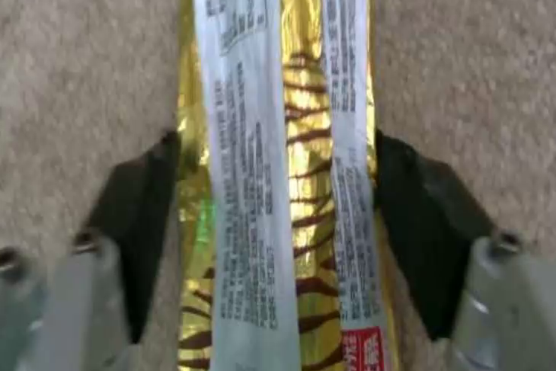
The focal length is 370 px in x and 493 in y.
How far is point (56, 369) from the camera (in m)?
0.057
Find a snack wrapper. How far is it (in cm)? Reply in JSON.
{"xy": [287, 312], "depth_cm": 10.5}
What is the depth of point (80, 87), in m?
0.149
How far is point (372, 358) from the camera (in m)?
0.106
